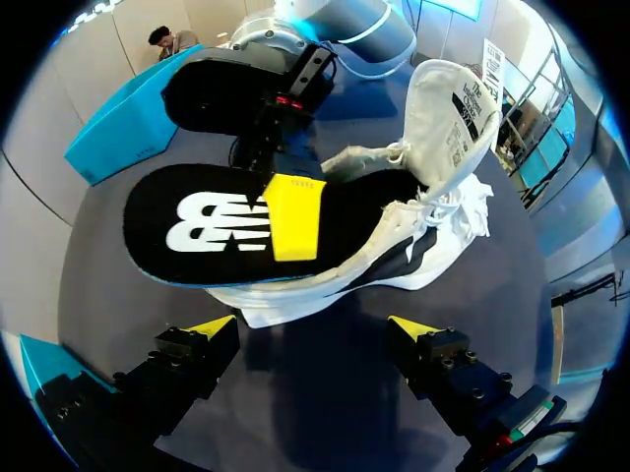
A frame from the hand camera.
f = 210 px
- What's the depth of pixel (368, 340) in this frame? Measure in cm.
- 16.7 cm
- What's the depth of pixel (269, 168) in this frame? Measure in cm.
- 9.2 cm
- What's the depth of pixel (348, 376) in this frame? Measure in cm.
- 15.4 cm
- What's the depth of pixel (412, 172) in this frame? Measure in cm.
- 12.2 cm
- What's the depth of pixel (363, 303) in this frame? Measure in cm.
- 18.1 cm
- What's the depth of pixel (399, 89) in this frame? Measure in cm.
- 35.2 cm
